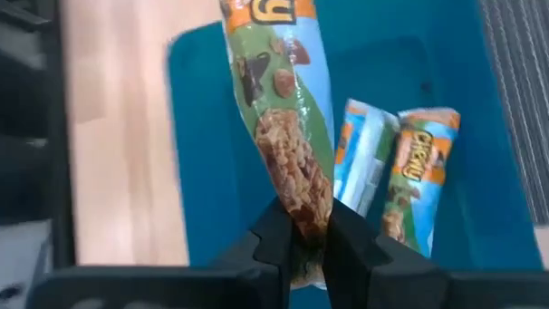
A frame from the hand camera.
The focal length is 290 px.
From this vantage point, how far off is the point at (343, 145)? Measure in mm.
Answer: Depth: 207 millimetres.
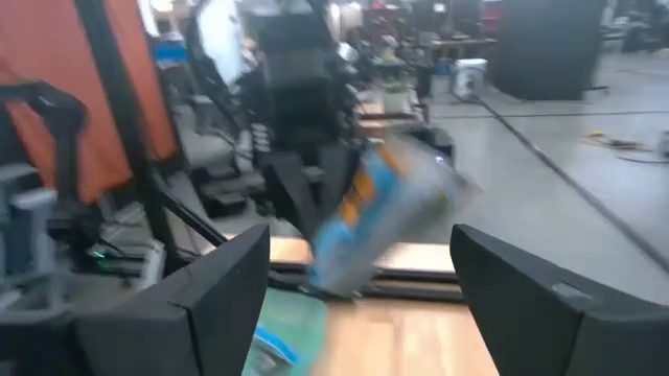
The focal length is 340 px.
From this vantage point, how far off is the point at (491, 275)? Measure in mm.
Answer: Depth: 85 millimetres.
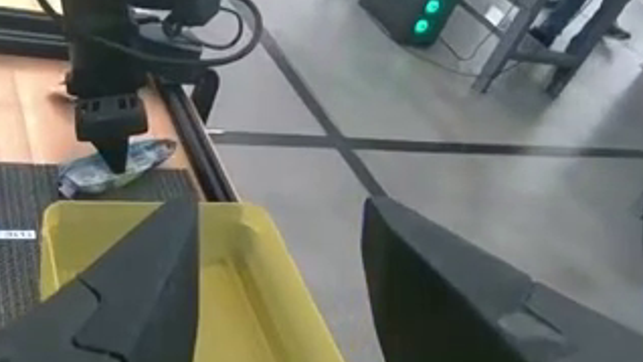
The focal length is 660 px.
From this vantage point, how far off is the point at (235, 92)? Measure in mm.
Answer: Depth: 2529 millimetres.
